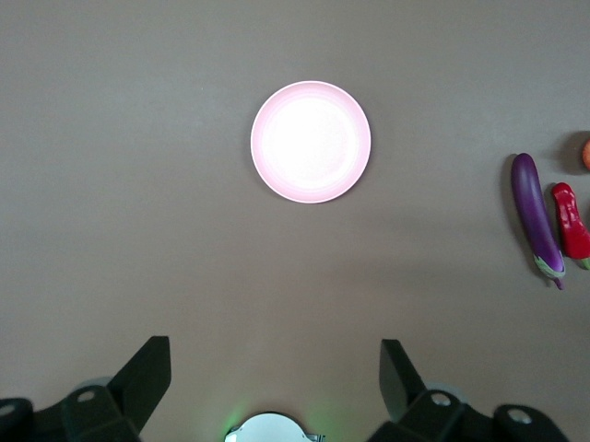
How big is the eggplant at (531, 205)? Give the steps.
Actual span ≈ 22.9 cm
Opposite edges: (517, 155), (553, 280)
Span in the image = √((553 - 517)² + (280 - 155)²) = 130 px
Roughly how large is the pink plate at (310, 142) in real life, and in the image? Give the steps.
Actual span ≈ 19.9 cm
Opposite edges: (310, 81), (310, 203)
Span in the image = 203 - 81 = 122 px
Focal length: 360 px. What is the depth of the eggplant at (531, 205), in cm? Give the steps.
Depth = focal length × actual span / span in the image = 360 × 22.9 / 130 = 63.4 cm
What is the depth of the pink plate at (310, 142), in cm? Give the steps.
Depth = focal length × actual span / span in the image = 360 × 19.9 / 122 = 58.7 cm
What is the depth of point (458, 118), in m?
0.596
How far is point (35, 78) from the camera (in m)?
0.613
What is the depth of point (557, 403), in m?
0.678
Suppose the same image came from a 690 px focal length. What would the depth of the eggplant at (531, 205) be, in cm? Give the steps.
Depth = focal length × actual span / span in the image = 690 × 22.9 / 130 = 121.5 cm
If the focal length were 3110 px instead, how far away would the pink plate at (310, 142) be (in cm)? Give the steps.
Depth = focal length × actual span / span in the image = 3110 × 19.9 / 122 = 507.3 cm
